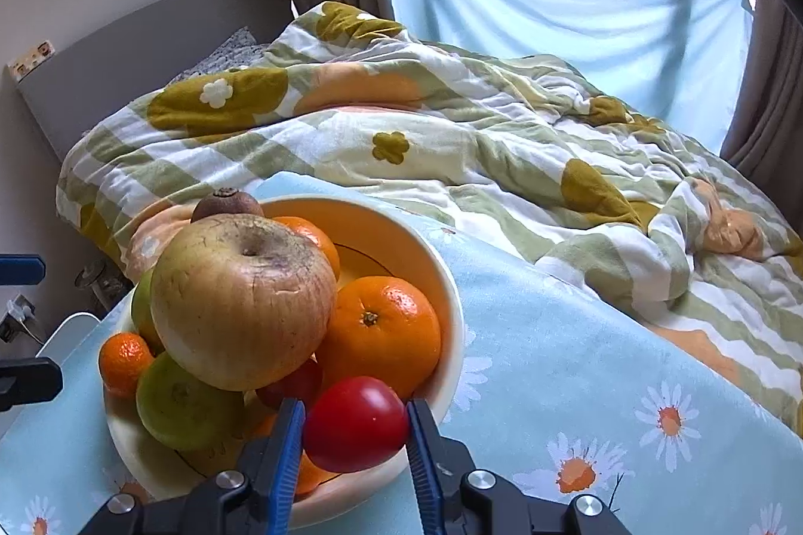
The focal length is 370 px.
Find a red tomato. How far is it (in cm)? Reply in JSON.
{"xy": [355, 423], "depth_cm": 10.6}
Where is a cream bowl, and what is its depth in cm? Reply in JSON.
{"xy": [445, 292], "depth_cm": 17.6}
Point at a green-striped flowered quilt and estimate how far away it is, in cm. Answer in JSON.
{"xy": [470, 137], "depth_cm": 54.8}
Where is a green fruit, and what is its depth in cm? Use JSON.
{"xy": [184, 409], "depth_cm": 14.5}
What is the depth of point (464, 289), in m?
0.22
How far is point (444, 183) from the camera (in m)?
0.57
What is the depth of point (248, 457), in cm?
8.8
